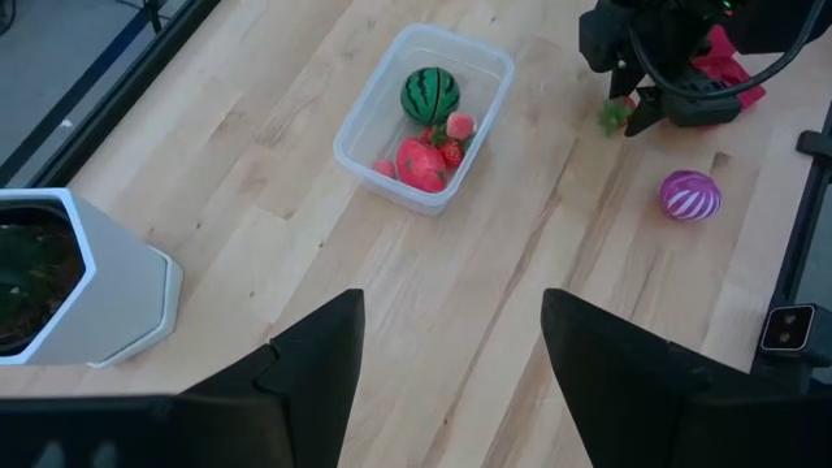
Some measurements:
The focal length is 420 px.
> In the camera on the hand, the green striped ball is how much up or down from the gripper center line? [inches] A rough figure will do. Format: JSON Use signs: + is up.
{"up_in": 2}
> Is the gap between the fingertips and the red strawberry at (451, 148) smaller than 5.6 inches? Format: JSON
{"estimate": false}
